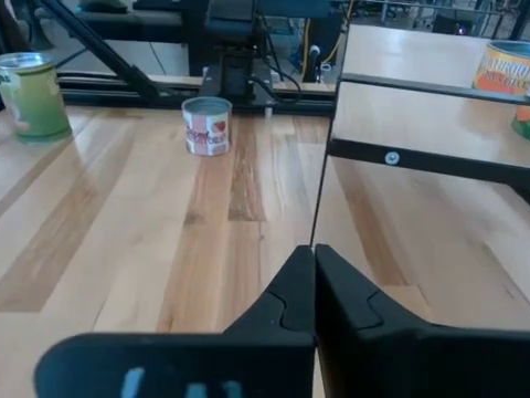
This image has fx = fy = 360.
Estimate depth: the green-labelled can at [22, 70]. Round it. It's about 42 cm away.
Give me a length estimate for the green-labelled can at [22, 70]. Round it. It's about 11 cm long.
